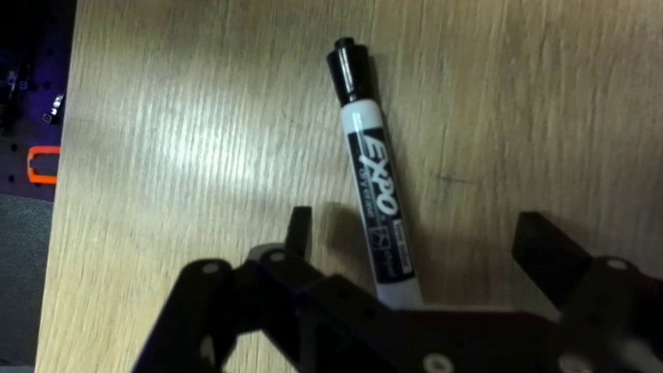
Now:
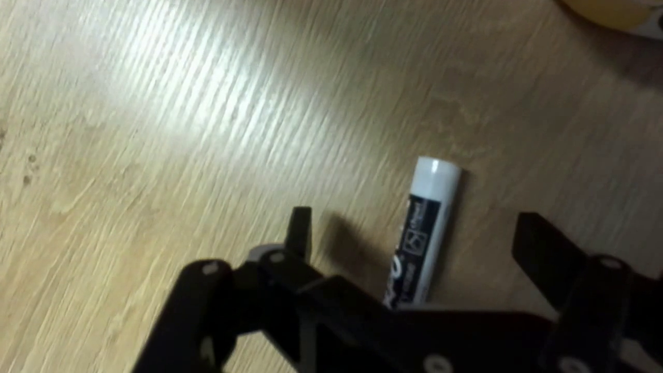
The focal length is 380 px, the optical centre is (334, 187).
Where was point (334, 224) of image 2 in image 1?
moved
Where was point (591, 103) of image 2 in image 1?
out of view
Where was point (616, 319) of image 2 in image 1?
on the gripper
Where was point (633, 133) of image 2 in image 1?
out of view
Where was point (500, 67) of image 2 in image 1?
out of view
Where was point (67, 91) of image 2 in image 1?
out of view
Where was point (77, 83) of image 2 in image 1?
out of view
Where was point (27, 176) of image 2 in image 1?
out of view
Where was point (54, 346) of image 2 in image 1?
out of view
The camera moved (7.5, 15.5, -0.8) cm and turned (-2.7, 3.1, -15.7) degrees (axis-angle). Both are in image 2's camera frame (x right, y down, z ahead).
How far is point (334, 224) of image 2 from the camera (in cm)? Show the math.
In image 1: it moved, so can't triangulate
Depth ≈ 18.1 cm
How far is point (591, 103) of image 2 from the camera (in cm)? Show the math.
In image 1: out of view, so can't triangulate
Depth ≈ 16.5 cm
